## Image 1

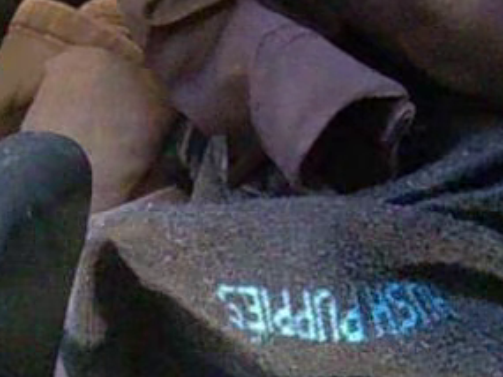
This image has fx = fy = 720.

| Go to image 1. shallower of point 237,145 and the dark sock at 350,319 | The dark sock at 350,319. |
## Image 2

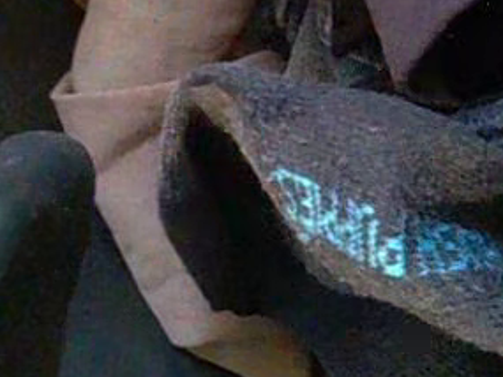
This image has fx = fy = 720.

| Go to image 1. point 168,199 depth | 26 centimetres. |
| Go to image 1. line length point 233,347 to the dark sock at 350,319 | 2 centimetres. |
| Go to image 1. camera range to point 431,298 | 12 centimetres. |
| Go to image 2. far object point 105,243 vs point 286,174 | Point 105,243. |
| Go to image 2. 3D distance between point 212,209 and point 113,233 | 9 centimetres. |
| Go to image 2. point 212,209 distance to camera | 13 centimetres. |
